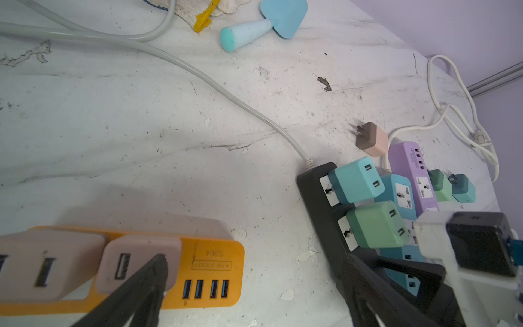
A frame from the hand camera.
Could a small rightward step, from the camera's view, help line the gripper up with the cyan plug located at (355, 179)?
Yes
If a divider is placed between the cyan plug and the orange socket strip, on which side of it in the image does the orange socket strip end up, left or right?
Left
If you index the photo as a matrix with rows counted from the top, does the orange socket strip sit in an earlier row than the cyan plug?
No
